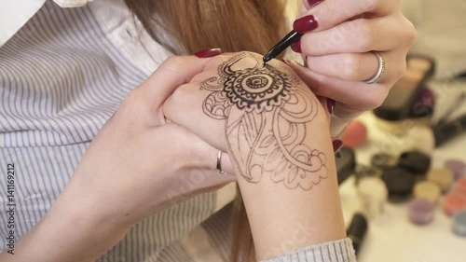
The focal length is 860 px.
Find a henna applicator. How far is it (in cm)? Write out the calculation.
Position in the image: (281, 46)
Edge pixels: (264, 61), (300, 33)
Size in the image = √((300 - 264)² + (61 - 33)²) = 46 px
True size ≈ 3.2 cm
Depth = focal length · true size / size in the image = 860 · 3.2 / 46 = 59.8 cm
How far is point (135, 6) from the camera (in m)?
0.690
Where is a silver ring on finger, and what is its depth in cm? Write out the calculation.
Position in the image: (379, 70)
Edge pixels: (374, 83), (380, 55)
Size in the image = √((380 - 374)² + (83 - 55)²) = 29 px
True size ≈ 2.0 cm
Depth = focal length · true size / size in the image = 860 · 2.0 / 29 = 59.3 cm
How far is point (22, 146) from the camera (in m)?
0.642
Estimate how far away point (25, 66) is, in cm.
64.1
